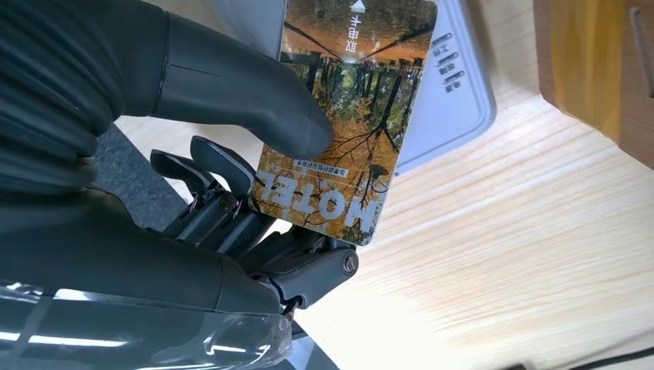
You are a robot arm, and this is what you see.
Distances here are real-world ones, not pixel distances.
Judging from the image, how far is the point at x=264, y=20 from the point at x=438, y=99?

9.4 centimeters

What's the range from the camera to the point at x=443, y=89?

15.5 centimeters

How much distance separates the camera from the point at x=438, y=99?

15.8 centimeters

Depth reading at the point at x=264, y=20?

16.5 centimeters

Report the depth value at the point at x=254, y=147.

20.5 centimeters

What's the distance between the point at x=336, y=296 and the point at x=443, y=89?

17.1 centimeters

